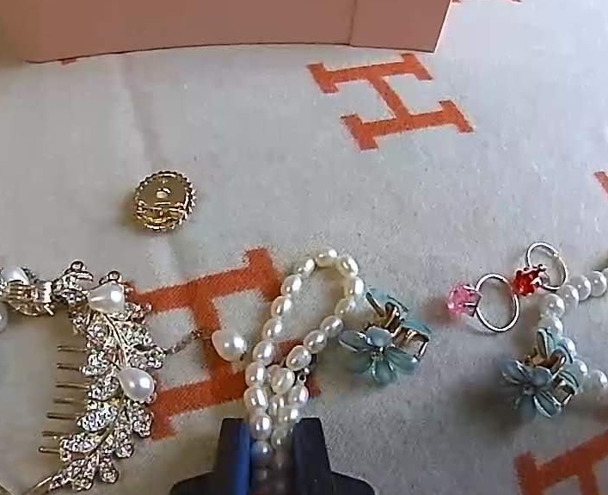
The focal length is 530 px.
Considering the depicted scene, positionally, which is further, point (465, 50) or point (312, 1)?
point (465, 50)

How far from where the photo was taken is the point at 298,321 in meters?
0.14

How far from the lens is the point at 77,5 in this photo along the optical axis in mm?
168

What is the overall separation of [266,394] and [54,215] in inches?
3.41

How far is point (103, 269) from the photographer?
14.4 cm

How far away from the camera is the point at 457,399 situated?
13.4 cm

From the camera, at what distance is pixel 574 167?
0.18m

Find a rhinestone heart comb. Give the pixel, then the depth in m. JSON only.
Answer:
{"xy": [23, 375], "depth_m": 0.126}

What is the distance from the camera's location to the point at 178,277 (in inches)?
5.70

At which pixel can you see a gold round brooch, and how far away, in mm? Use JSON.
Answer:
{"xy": [165, 205], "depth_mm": 151}

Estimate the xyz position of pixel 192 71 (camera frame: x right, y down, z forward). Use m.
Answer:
(-0.040, -0.066, 0.187)

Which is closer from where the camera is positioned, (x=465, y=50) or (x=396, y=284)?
(x=396, y=284)

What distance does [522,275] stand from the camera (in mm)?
149

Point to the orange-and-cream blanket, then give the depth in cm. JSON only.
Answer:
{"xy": [58, 134], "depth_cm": 16.8}

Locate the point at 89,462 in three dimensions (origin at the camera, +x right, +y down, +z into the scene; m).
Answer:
(-0.053, 0.053, 0.115)

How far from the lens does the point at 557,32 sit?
0.23m

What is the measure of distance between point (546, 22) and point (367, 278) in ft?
0.59

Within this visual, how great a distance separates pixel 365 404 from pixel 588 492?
7.2 centimetres

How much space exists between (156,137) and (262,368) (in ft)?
0.28

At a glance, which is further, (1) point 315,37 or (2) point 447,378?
(1) point 315,37
